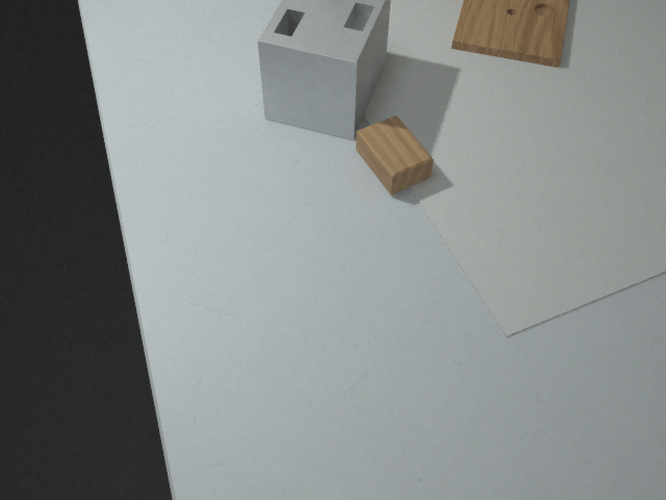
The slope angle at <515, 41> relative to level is 0°.
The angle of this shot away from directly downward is 36°.
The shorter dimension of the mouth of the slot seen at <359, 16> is 0.6 inches.
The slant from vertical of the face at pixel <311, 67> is 0°.
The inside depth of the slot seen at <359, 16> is 0.5 inches.
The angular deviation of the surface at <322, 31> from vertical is 90°.
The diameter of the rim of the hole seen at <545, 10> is 0.7 inches.
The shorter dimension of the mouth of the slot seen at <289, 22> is 0.5 inches.
